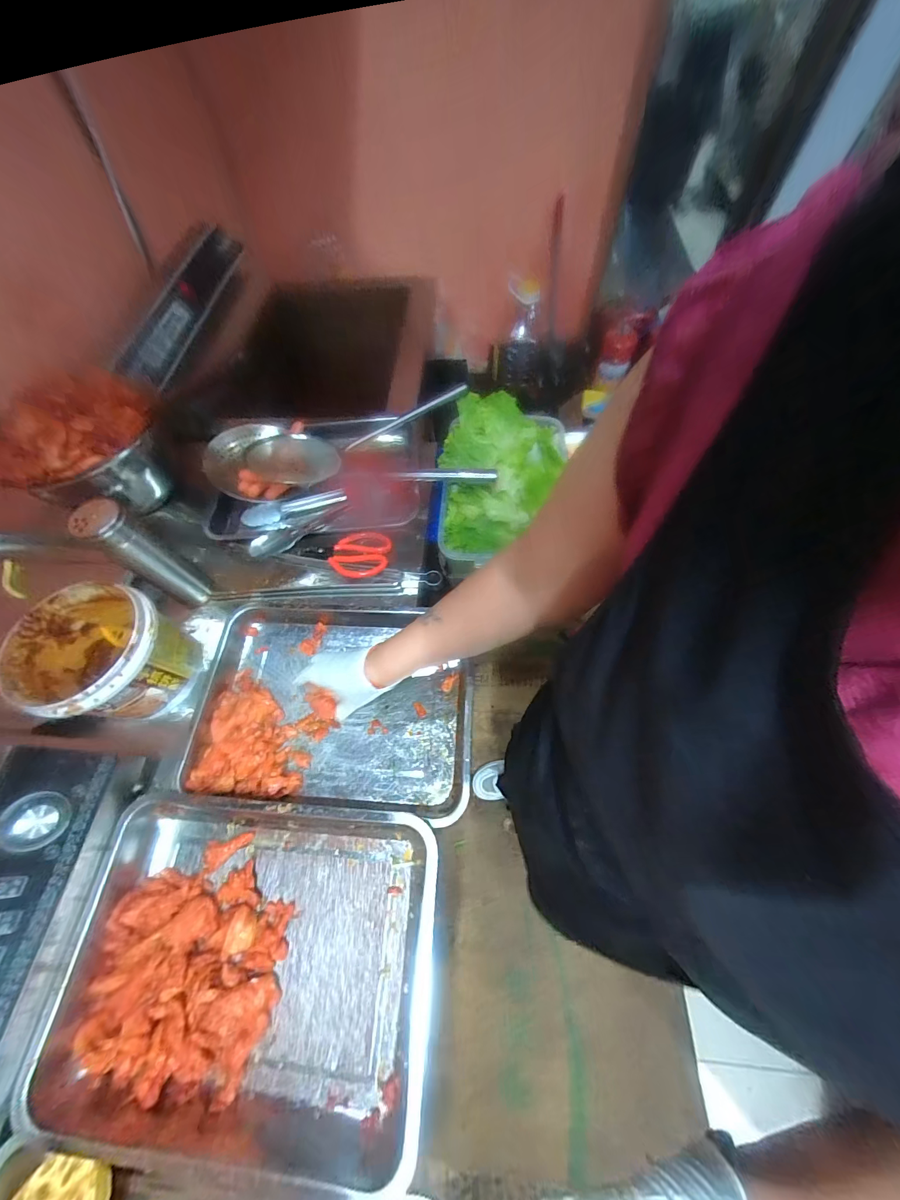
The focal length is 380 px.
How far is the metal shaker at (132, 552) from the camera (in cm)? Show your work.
Edge pixels: (75, 509), (213, 594)
Actual size ≈ 23.4 cm
Size in the image = sqrt((213 - 75)^2 + (594 - 509)^2) = 162 px
Distance from the camera = focal length * actual size / size in the image = 380 * 23.4 / 162 = 54.9 cm
